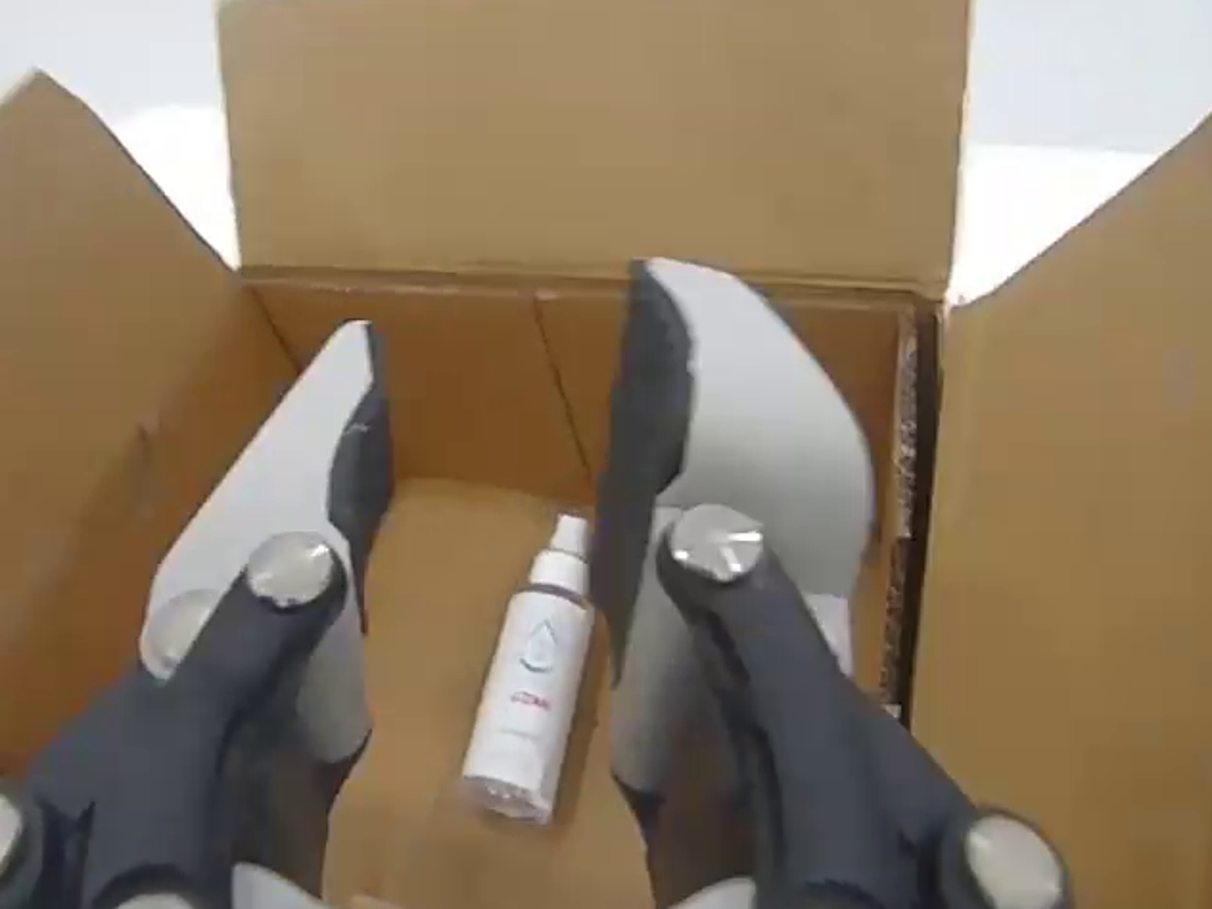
Q1. How long is the spray bottle located at (532, 672), as best you can tell, in inches? Use a full sentence.
A1. Tip to tip, the spray bottle located at (532, 672) measures about 5.2 inches.

Q2. 0.6 inches of clearance, enough for the spray bottle located at (532, 672)?
A2. No

Q3. How far does the camera sit from the spray bottle located at (532, 672), in inches? Use a full sentence.
A3. The image puts the spray bottle located at (532, 672) at a depth of 15.2 inches.

